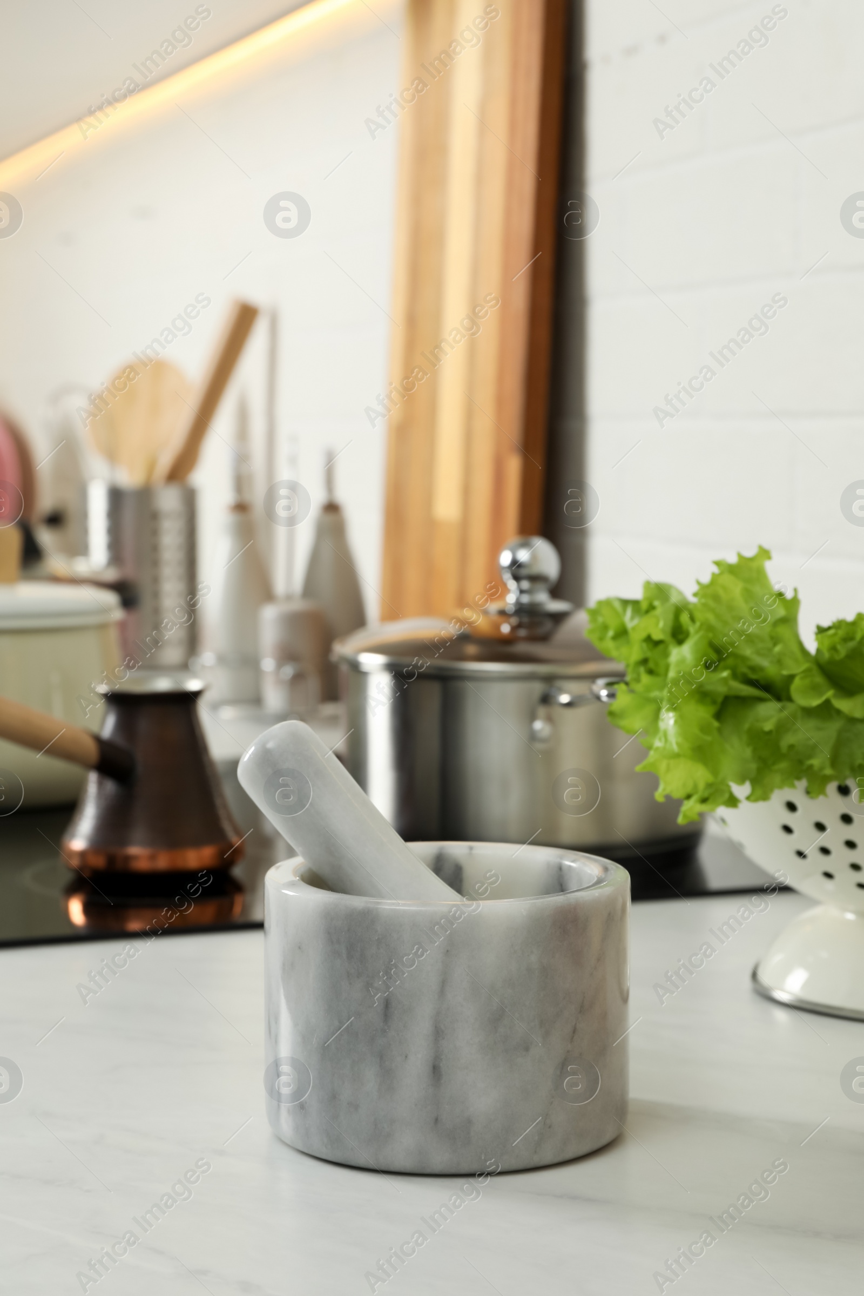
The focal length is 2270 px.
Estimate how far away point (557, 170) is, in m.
1.609
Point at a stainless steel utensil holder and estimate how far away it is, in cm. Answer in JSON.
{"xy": [149, 565], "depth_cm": 197.1}
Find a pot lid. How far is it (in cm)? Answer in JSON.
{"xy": [476, 652], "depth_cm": 118.3}
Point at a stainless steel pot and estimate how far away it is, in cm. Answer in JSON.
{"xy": [500, 726], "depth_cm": 117.4}
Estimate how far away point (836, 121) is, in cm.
130.0
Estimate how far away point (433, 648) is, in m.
1.195
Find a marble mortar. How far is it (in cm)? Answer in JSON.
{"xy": [451, 1014], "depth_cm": 83.2}
